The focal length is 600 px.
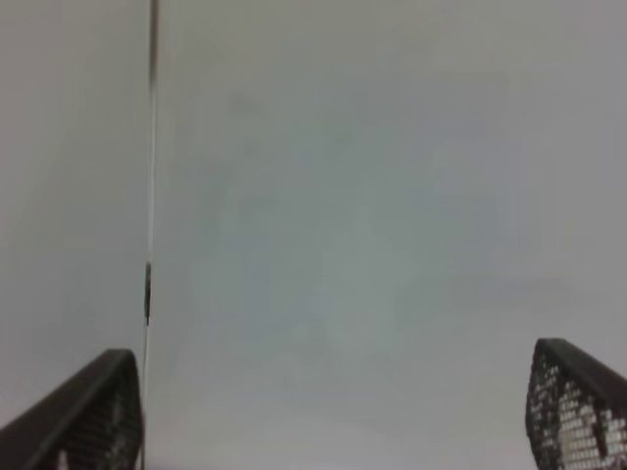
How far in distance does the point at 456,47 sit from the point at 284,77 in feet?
0.346

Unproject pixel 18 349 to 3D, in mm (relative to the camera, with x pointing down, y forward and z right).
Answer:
(80, 428, -211)

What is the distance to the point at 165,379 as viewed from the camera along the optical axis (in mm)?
423

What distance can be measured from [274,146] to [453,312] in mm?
160

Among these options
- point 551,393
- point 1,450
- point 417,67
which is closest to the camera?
point 1,450

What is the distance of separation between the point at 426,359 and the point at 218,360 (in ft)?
0.471

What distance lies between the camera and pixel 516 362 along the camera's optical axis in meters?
0.399

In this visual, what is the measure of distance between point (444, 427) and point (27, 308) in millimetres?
302

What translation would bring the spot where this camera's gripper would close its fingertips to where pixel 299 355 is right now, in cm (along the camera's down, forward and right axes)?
(5.3, 29.3, -1.3)

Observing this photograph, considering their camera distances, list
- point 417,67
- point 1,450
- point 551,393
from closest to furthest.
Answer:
point 1,450
point 551,393
point 417,67

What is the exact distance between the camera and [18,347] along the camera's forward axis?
16.82 inches

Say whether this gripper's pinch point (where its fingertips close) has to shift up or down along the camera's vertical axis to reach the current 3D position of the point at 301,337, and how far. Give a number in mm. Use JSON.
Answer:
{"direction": "down", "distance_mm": 40}

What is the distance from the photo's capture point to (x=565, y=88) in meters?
0.360

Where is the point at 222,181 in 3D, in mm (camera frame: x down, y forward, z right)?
(-36, 392, -61)

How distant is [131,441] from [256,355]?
0.308 metres

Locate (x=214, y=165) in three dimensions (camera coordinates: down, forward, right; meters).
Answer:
(-0.046, 0.391, -0.066)

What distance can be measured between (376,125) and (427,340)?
0.147 m

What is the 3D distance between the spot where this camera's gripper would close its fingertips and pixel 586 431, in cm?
4.7

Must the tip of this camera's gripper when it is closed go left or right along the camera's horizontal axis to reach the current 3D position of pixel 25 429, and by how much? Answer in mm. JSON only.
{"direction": "left", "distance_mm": 44}

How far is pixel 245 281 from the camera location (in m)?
0.404

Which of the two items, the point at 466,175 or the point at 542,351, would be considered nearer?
the point at 542,351

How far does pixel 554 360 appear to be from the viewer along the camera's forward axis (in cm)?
10.9

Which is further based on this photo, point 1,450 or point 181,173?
point 181,173

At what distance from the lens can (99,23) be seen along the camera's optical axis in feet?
1.241

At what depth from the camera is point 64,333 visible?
423 mm

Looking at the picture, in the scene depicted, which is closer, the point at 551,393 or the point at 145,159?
the point at 551,393

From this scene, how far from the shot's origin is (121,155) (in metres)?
0.395
